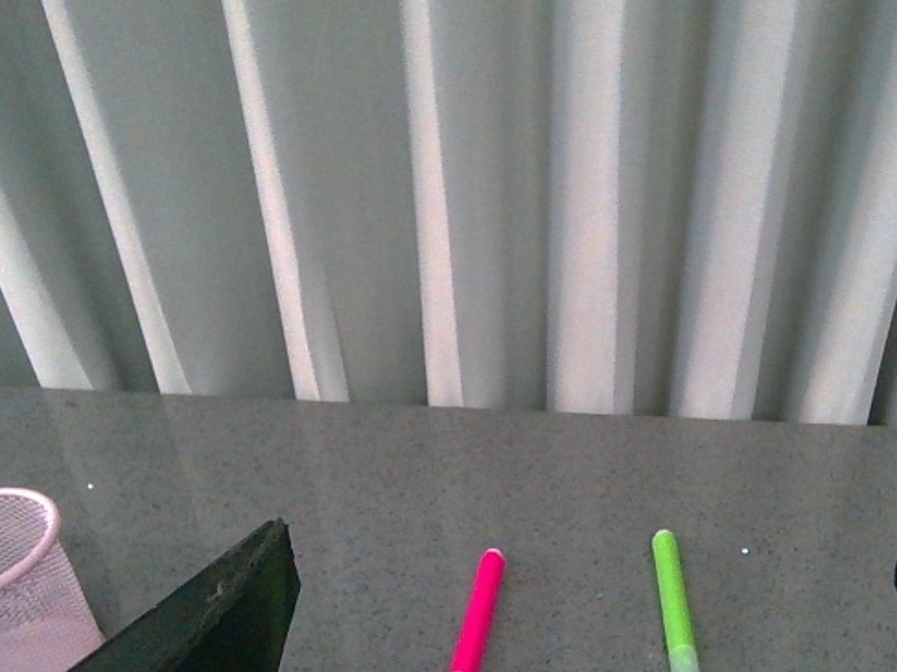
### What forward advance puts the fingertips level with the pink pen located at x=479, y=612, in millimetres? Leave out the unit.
228

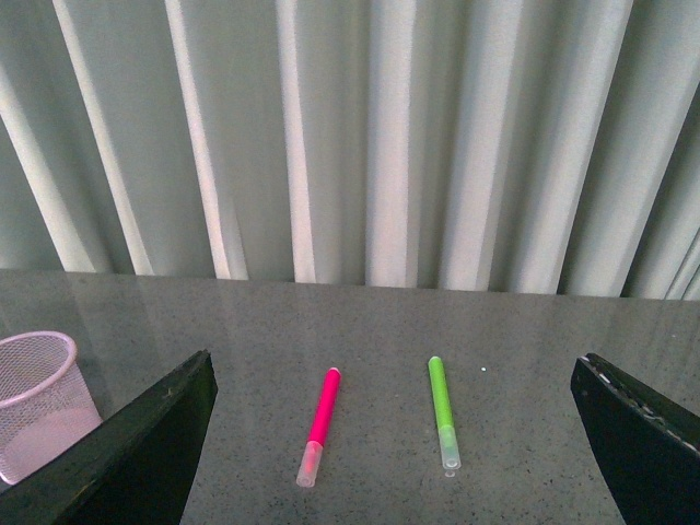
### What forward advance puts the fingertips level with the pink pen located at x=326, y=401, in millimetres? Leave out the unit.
231

